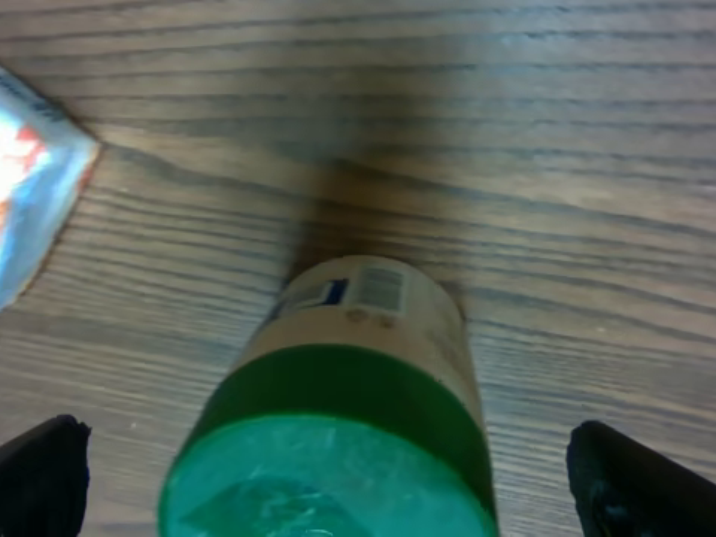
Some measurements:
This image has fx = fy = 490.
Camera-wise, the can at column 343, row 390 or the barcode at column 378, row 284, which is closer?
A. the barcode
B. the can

B

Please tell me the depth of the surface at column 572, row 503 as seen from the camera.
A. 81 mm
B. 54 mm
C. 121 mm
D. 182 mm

D

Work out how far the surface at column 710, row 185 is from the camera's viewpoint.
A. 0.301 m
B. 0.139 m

B

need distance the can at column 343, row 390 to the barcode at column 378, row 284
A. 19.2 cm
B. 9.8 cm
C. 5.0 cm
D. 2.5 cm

C

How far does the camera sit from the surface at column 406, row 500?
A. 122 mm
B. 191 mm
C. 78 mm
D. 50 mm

C

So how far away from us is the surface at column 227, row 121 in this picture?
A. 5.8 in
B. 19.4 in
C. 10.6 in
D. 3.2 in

A

